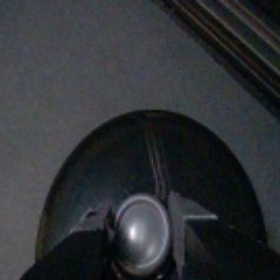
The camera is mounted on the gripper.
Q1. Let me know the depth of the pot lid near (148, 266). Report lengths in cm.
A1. 12.0 centimetres

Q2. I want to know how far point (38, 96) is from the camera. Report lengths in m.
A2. 0.210 metres

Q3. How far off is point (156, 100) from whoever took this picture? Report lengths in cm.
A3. 20.2 centimetres

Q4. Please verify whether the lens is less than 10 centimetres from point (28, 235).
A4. no

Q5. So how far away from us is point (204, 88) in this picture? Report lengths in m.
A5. 0.202 metres

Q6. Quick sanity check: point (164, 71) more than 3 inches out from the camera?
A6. yes

